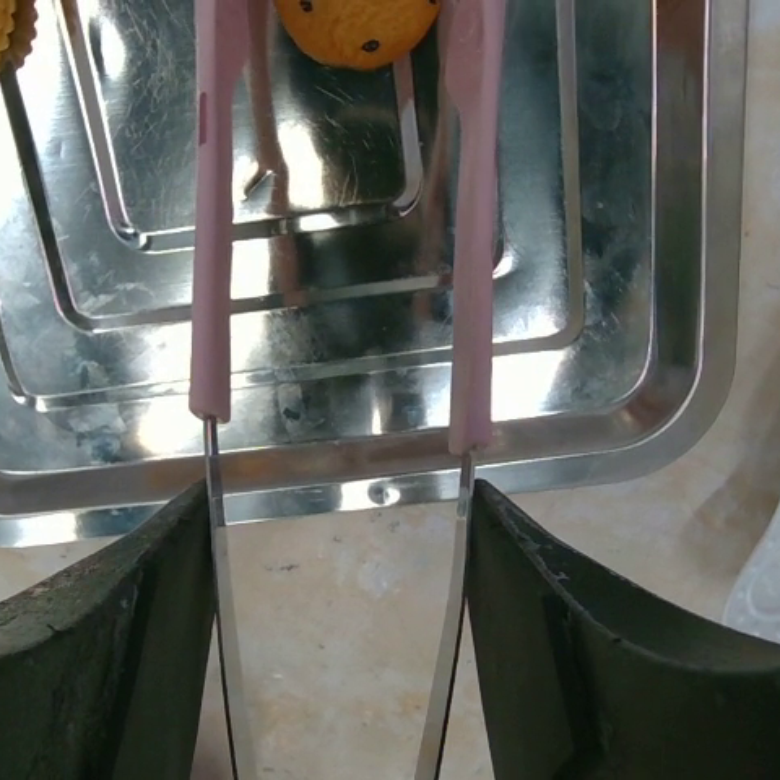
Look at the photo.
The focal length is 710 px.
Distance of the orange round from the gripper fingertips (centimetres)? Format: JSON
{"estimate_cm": 11.7}
